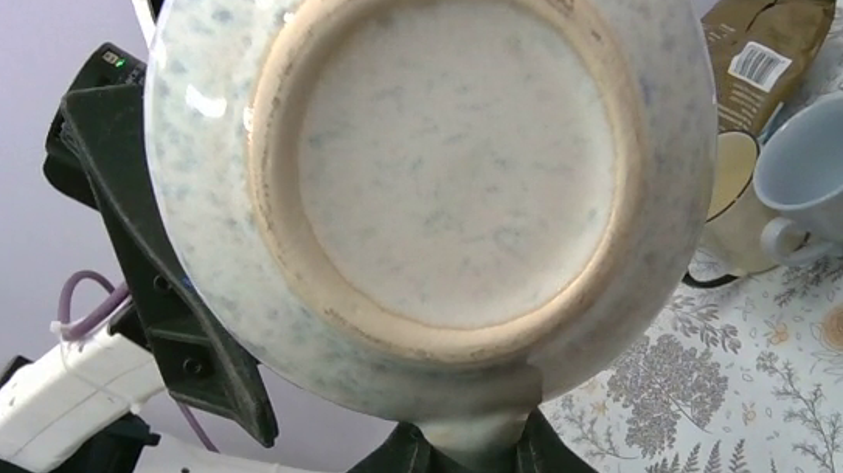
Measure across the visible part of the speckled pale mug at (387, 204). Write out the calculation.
Physical size: about 8.1 cm
Opposite edges: (160, 204), (707, 204)
Size in the image = 707 - 160 = 547 px
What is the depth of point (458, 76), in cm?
7.7
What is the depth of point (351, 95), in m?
0.076
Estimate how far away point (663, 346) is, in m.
0.556
